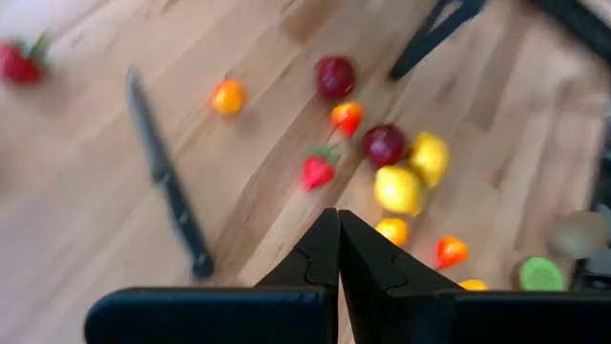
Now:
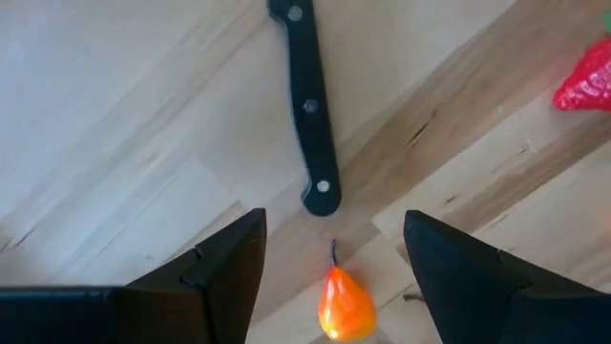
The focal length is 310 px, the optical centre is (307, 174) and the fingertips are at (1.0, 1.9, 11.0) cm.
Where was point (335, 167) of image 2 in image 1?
[207, 247]
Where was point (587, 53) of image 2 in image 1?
[306, 164]
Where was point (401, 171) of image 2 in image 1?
[246, 242]
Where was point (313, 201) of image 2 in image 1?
[199, 269]
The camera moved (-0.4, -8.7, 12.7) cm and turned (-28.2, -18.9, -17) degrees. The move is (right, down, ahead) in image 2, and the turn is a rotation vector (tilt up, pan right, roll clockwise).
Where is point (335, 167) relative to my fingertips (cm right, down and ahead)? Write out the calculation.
Match in image 1: (207, 247)
Lens distortion: small
Without the rotation = (207, 247) rotated by (28.2, 18.9, 17) degrees = (319, 75)
Disparity in y = 75 - 167 = -92 px
Pixels from centre = 75 - 174 = -99 px
Depth = (focal length * move down - pixels from centre * move ahead) / disparity = (310 * (-8.7) - (-99) * 12.7) / (-92) = (-2697 - (-1257.3)) / (-92) = -1439.7 / (-92) = 15.6 cm
Right of the camera = (x - centre x) * depth / focal length = (335 - 307) * 15.6 / 310 = 1.4 cm
Down from the camera = (y - centre y) * depth / focal length = (167 - 174) * 15.6 / 310 = -0.4 cm
From the fingertips = (right, down, depth) - fingertips = (1.4, -0.4, 15.6) - (1.0, 1.9, 11.0) = (0.4, -2.3, 4.6) cm
Is that point where the fingertips would close? no
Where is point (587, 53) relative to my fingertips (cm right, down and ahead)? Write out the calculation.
Match in image 1: (306, 164)
Lens distortion: small
Without the rotation = (306, 164) rotated by (28.2, 18.9, 17) degrees = (452, 7)
Disparity in x = 452 - 587 = -135 px
Pixels from centre = 452 - 307 = 145 px
Depth = (focal length * move right - pixels from centre * move ahead) / disparity = (310 * (-0.4) - 145 * 12.7) / (-135) = (-124 - 1841.5) / (-135) = -1965.5 / (-135) = 14.6 cm
Right of the camera ≈ 13.4 cm
Down from the camera ≈ -5.7 cm
From the fingertips = (right, down, depth) - fingertips = (13.4, -5.7, 14.6) - (1.0, 1.9, 11.0) = (12.4, -7.6, 3.6) cm
Is that point where the fingertips would close? no
